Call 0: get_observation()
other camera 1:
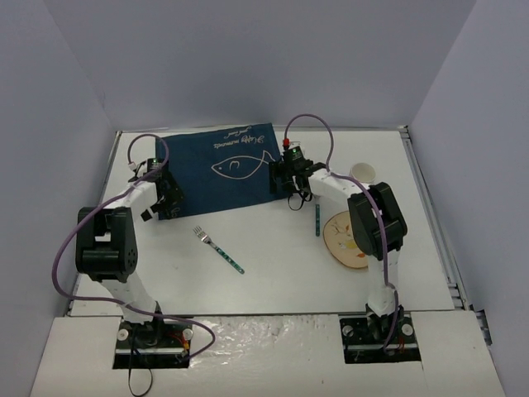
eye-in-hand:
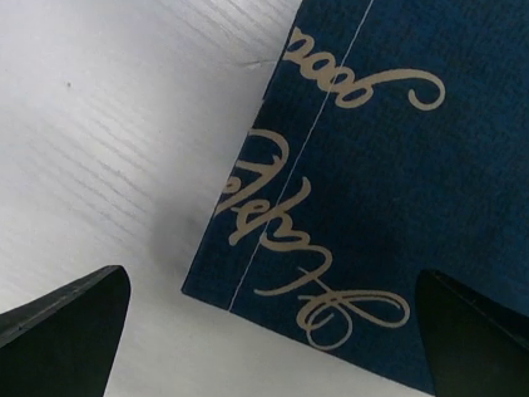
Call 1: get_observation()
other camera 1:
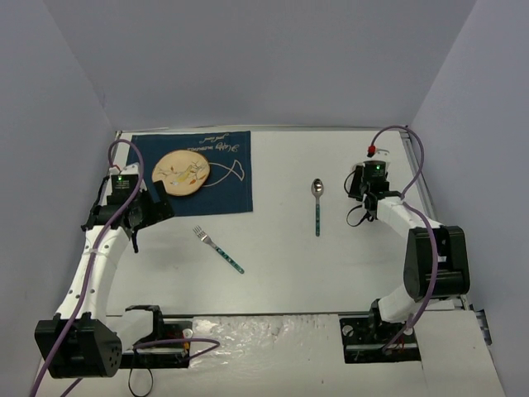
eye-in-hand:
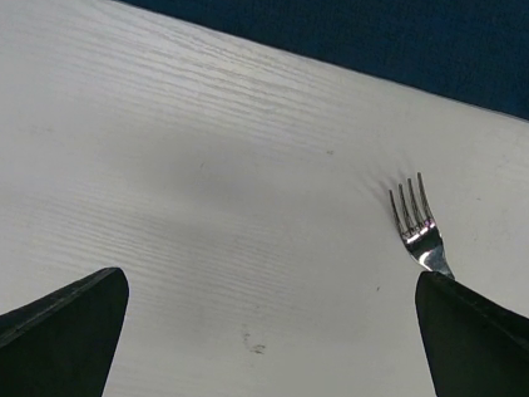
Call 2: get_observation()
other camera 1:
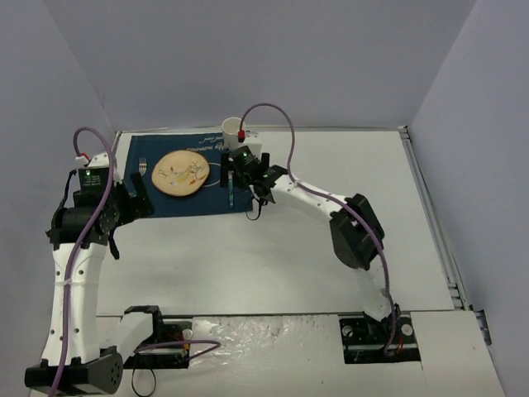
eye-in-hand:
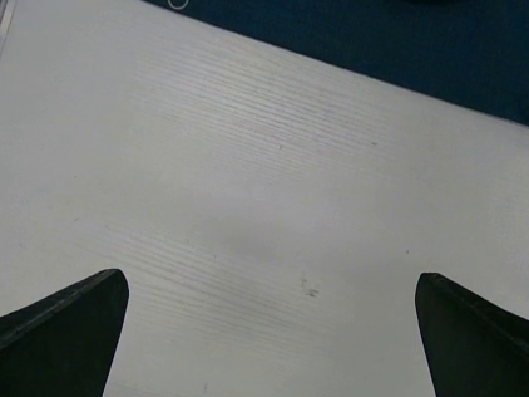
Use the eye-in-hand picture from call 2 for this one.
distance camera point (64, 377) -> 109 mm
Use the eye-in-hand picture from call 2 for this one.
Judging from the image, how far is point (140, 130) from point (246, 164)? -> 85 mm
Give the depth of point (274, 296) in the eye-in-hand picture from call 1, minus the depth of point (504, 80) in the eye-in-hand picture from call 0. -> 153 mm
